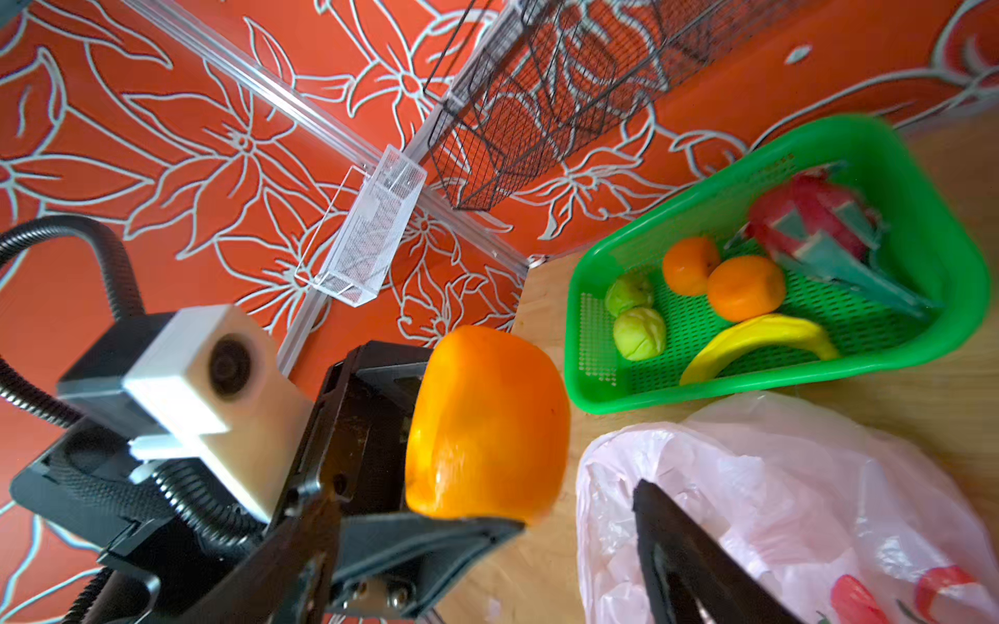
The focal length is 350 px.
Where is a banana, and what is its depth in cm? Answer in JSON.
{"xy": [768, 330], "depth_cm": 37.5}
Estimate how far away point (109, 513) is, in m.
0.139
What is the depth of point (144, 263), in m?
0.542
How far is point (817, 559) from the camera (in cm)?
21.8
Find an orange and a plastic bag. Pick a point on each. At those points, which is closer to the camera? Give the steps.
Orange: pixel (747, 289), depth ≈ 39.3 cm
Plastic bag: pixel (834, 512), depth ≈ 24.4 cm
Compare the depths: 24.4 < 39.3
Closer to the camera: plastic bag
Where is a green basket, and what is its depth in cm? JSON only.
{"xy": [844, 137], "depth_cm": 34.8}
